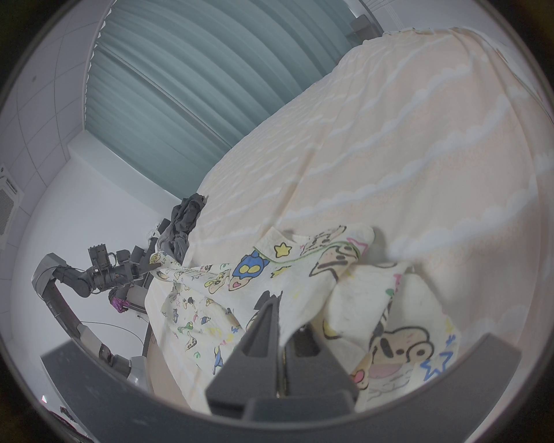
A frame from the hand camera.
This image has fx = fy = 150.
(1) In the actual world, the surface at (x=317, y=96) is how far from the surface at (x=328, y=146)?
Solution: 46.3cm
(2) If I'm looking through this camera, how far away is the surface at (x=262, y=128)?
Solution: 82.5cm
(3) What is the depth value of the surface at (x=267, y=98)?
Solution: 110.9cm
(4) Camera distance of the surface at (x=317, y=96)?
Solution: 48.7cm
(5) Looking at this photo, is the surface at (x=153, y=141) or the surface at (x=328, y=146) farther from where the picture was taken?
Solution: The surface at (x=153, y=141)
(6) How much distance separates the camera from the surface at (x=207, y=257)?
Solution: 36.3cm
